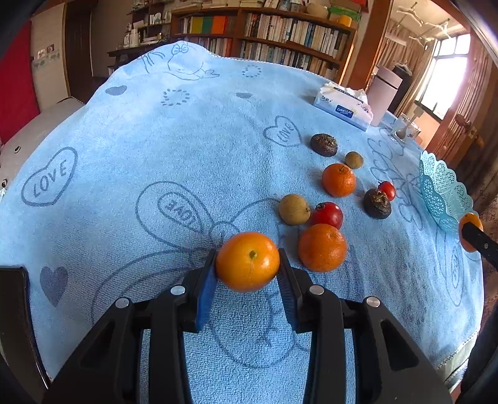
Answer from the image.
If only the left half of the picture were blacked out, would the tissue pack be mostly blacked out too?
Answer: no
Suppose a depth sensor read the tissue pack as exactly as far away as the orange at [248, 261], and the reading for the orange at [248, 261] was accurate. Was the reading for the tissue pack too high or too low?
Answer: too low
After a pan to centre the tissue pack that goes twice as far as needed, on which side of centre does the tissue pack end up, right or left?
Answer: left
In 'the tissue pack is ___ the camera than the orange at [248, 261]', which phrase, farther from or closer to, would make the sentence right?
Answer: farther from
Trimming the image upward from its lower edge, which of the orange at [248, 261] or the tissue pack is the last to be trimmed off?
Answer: the tissue pack
